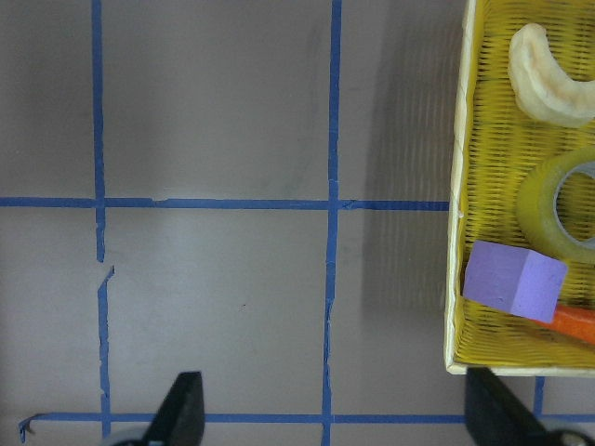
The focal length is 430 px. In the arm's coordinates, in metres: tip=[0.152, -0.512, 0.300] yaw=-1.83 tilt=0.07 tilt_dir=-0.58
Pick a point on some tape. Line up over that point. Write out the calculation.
Tape: at (542, 227)
Going straight down, the gripper lands at: (307, 268)
Gap right in the picture ≈ 0.218 m
Gap up in the picture ≈ 0.042 m
Picture right, in the arm's axes = (cos(yaw), sin(yaw)) = (cos(-1.83), sin(-1.83)) = (-0.256, -0.967)
Picture up, in the arm's axes = (-sin(yaw), cos(yaw)) = (0.967, -0.256)
Move = gap right × picture right + gap up × picture up = 0.218 × (-0.256, -0.967) + 0.042 × (0.967, -0.256) = (-0.015, -0.222) m
Goal = tip + move = (0.152, -0.512) + (-0.015, -0.222) = (0.137, -0.734) m
Length of the move = √((-0.015)² + (-0.222)²) = 0.223 m
Lined up to begin with (within 0.02 m)? 0.223 ≥ 0.02, so no
